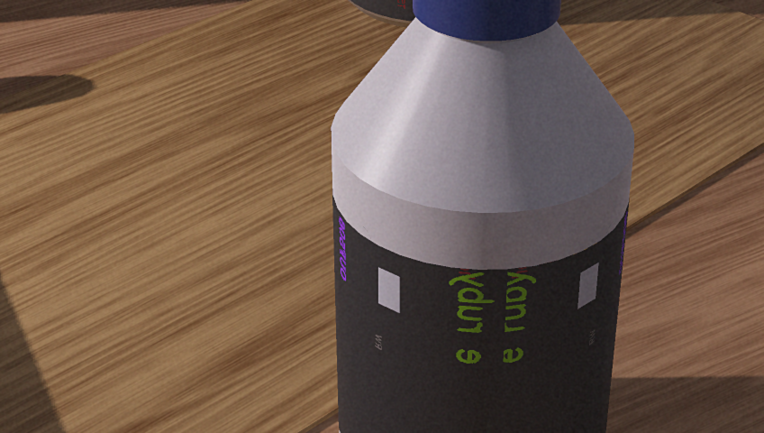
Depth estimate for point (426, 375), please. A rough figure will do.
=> 32 cm
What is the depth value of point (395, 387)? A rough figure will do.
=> 33 cm
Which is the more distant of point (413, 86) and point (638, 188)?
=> point (638, 188)
